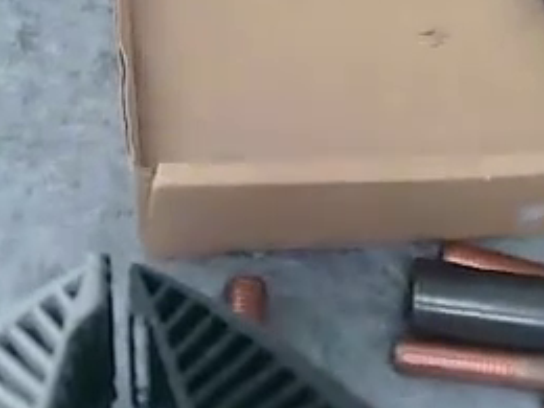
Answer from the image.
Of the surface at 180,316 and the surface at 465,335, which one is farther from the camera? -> The surface at 465,335
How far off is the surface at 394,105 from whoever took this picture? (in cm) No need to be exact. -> 25 centimetres
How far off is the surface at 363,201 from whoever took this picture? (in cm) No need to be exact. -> 20 centimetres
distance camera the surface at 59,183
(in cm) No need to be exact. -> 23 centimetres
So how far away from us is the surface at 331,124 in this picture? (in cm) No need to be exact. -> 24 centimetres
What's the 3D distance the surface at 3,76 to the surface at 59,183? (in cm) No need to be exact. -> 3 centimetres
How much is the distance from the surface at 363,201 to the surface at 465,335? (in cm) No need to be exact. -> 4 centimetres
